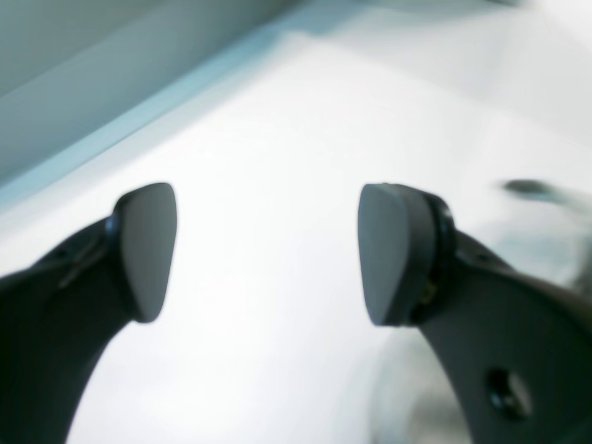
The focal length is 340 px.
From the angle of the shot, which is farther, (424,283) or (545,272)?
(545,272)

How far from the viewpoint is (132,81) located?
0.504 meters

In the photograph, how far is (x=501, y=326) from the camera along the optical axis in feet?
0.220

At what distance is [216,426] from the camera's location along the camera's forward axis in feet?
0.742

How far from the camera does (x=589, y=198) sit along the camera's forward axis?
262 mm

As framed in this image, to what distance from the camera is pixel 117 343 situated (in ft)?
0.918

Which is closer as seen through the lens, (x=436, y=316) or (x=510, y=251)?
(x=436, y=316)

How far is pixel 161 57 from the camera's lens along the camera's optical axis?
20.08 inches

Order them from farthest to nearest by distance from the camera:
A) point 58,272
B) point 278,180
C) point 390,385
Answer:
point 278,180 → point 390,385 → point 58,272

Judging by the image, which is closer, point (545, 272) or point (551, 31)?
point (545, 272)

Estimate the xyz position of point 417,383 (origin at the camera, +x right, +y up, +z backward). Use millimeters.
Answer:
(76, -101, -215)

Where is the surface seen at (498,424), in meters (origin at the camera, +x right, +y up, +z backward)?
(0.039, -0.040, -0.067)

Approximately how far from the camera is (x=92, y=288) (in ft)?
0.231

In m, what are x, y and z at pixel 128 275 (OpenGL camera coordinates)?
(-0.040, -0.013, -0.077)

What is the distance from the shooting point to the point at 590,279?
0.230 metres

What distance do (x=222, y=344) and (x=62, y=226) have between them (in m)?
0.278

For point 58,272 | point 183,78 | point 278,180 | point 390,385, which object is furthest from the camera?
point 183,78

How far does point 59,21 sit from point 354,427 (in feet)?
1.809

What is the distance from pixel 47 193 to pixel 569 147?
589 mm

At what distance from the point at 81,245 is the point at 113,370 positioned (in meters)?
0.250

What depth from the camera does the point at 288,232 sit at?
0.310m

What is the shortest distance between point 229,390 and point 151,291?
0.182 metres

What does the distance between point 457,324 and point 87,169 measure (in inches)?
19.84
